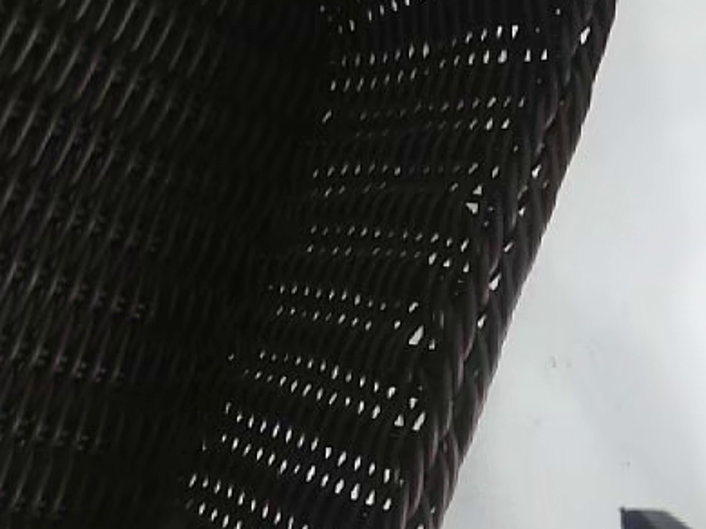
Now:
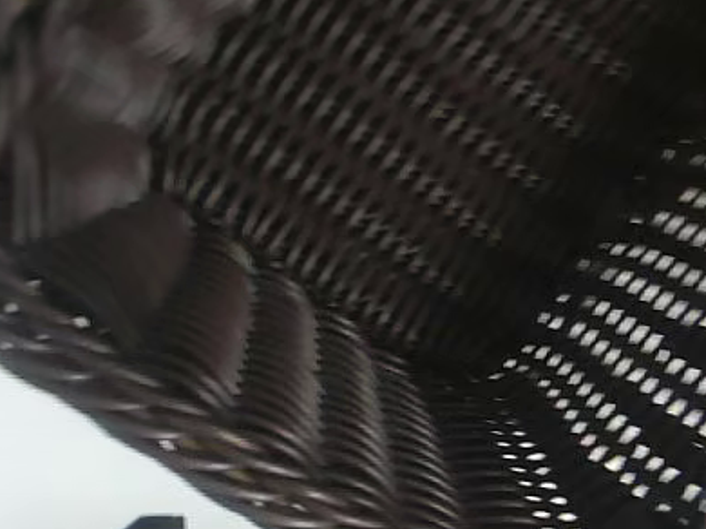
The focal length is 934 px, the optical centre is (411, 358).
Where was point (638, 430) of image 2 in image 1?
out of view
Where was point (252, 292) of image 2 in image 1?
out of view
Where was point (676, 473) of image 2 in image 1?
out of view
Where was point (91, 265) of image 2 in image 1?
out of view
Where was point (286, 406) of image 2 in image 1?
out of view
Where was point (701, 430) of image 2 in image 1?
out of view
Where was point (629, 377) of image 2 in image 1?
out of view
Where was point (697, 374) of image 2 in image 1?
out of view
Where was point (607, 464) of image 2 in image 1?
out of view
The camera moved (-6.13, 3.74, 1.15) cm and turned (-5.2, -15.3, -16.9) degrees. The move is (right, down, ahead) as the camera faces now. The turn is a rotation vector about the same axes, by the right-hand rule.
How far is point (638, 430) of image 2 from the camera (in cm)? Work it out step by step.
In image 1: out of view, so can't triangulate
Depth ≈ 25.4 cm
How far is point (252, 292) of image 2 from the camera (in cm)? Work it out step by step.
In image 1: out of view, so can't triangulate
Depth ≈ 24.2 cm
